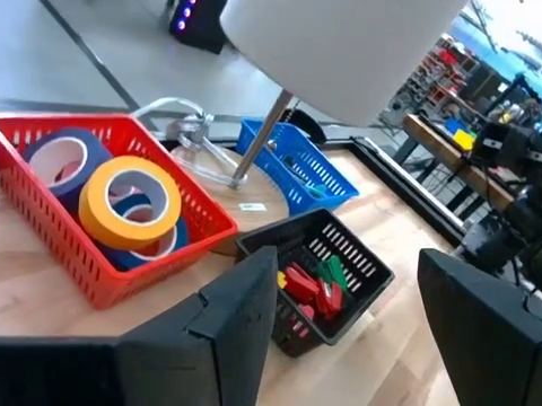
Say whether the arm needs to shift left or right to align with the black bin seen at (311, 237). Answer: Left.
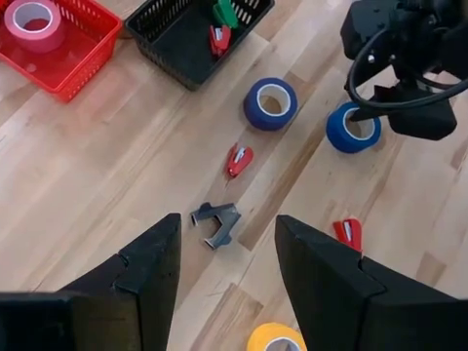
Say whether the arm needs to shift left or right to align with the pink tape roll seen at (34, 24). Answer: Left.
